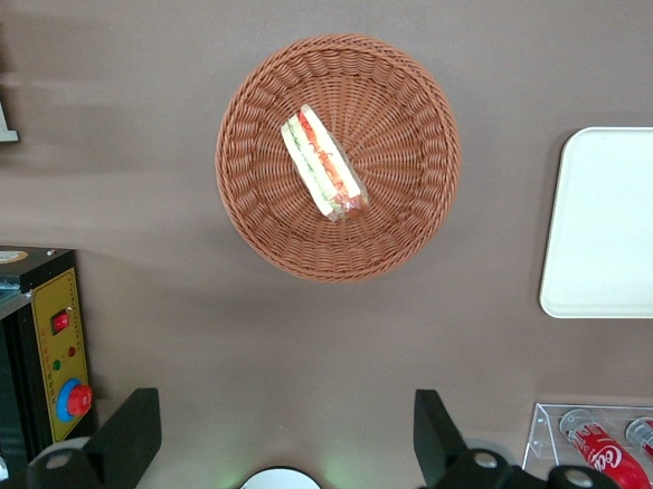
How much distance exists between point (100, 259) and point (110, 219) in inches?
2.48

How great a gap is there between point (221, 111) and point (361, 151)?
187 mm

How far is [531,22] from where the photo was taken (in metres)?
0.532

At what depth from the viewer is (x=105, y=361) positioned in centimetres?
65.7

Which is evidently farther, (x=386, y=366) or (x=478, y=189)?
(x=386, y=366)

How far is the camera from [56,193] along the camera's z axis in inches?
23.20

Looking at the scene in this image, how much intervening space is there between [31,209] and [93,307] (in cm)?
16.0

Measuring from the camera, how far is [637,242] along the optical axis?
0.600 metres

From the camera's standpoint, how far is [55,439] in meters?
0.569

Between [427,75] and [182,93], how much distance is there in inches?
11.93

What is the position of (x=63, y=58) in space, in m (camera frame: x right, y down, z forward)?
(-0.330, -0.233, 0.545)

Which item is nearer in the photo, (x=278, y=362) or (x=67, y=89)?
(x=67, y=89)

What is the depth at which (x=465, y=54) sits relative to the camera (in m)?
0.541

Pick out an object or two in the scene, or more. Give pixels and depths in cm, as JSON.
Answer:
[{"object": "sandwich", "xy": [322, 161], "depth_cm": 48.1}, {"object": "tray", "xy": [615, 223], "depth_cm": 59.4}, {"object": "basket", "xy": [263, 217], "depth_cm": 57.2}]

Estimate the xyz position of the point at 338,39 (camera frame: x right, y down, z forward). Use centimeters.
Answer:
(1.3, -22.7, 48.4)

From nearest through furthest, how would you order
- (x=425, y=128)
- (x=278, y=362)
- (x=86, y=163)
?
(x=425, y=128) < (x=86, y=163) < (x=278, y=362)

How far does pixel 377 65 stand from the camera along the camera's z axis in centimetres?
50.7

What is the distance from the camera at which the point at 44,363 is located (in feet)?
1.776
